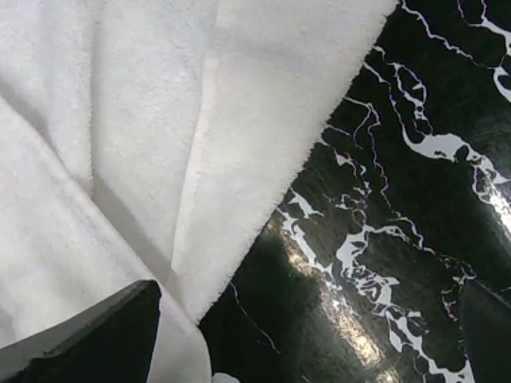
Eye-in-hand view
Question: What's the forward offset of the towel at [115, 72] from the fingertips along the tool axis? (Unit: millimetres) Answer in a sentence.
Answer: I'd say 191 millimeters.

